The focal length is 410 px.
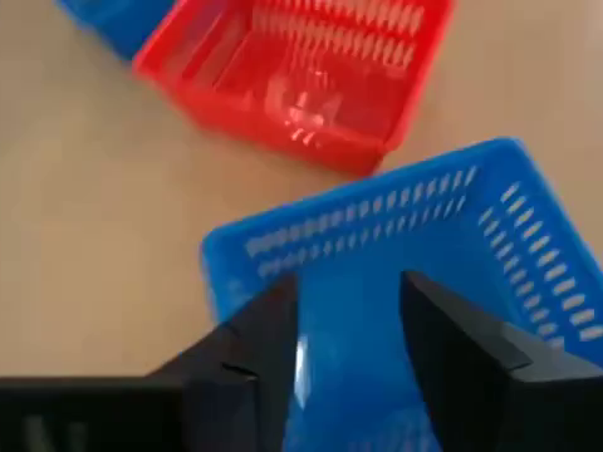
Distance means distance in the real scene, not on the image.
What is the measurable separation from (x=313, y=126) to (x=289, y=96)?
0.237 feet

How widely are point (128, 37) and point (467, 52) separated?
23.6 cm

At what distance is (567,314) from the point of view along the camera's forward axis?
18.3 cm

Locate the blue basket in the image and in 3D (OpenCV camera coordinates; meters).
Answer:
(449,252), at (0.084, 0.015, 0.227)

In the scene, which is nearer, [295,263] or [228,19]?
[295,263]

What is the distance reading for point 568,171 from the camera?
0.24 m

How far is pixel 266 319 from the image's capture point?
0.08 meters

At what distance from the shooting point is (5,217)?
0.877 ft

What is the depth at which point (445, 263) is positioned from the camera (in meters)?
0.23

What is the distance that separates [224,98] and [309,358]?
5.83 inches

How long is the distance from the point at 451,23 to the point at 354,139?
159 millimetres

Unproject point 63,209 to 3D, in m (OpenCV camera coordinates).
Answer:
(-0.150, -0.011, 0.265)

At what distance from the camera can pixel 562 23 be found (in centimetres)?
28.4

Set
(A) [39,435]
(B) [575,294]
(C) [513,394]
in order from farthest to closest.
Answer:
1. (B) [575,294]
2. (C) [513,394]
3. (A) [39,435]

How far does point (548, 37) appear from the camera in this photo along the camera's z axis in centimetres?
28.1

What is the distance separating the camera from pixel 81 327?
23.3 cm

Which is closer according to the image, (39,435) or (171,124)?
(39,435)

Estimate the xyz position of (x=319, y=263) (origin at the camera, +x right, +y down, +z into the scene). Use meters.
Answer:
(0.011, 0.021, 0.233)
